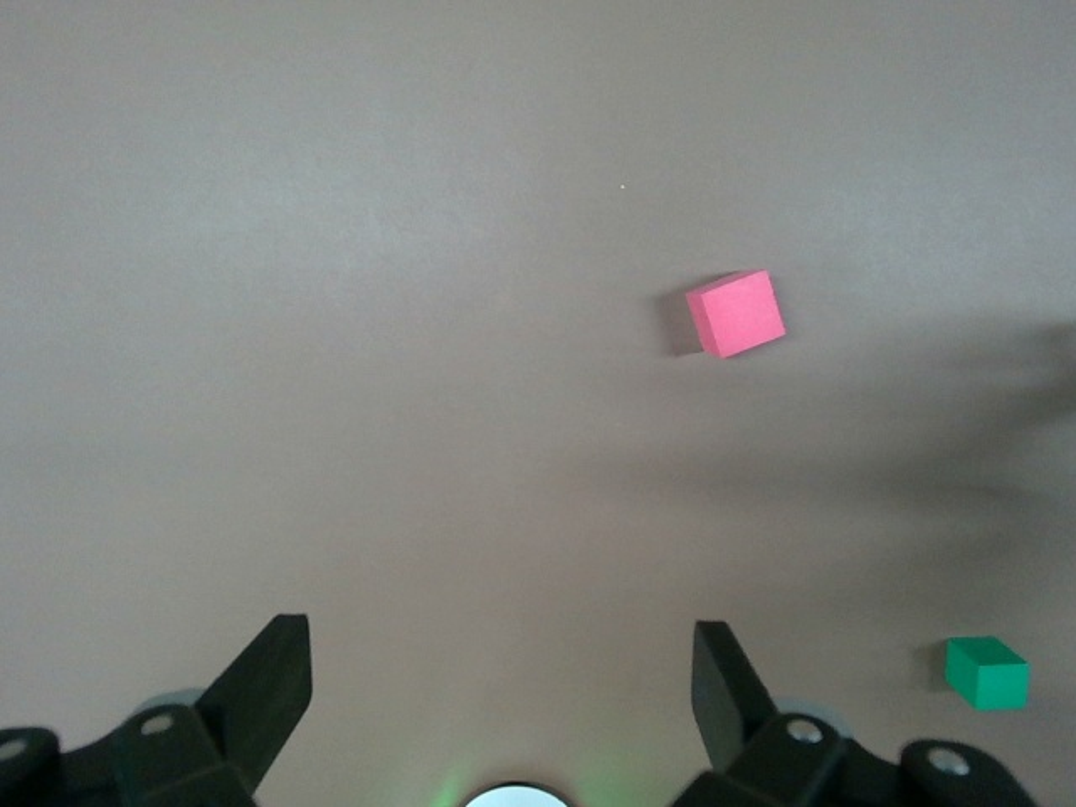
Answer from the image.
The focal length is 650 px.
Q: To decrease the gap between the pink cube at (733, 310) and the green cube at (987, 673) by moving only the pink cube at (733, 310), do I sweep it right or left in the image?
A: Right
Q: Reading the image from its left edge, does the green cube at (987, 673) come later than the pink cube at (733, 310)?
A: Yes
Q: If the image is revealed gradually from the bottom up, which of the green cube at (987, 673) or the pink cube at (733, 310) appears first?
A: The green cube
Q: If you spun the picture half a turn, which of the pink cube at (733, 310) or the green cube at (987, 673) would sit lower in the frame?
A: The pink cube
